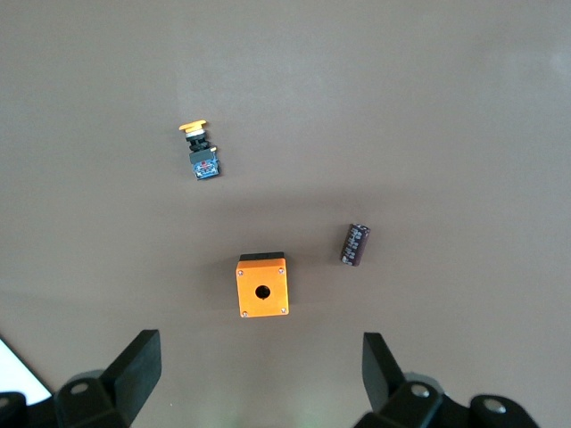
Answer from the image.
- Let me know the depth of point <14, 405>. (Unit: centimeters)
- 10.2 centimeters
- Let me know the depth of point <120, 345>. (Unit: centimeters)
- 58.3 centimeters
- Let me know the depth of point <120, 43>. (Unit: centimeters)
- 47.2 centimeters
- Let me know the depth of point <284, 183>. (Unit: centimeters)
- 52.7 centimeters
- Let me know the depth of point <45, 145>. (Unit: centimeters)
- 50.0 centimeters
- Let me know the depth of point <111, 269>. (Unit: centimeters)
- 55.0 centimeters
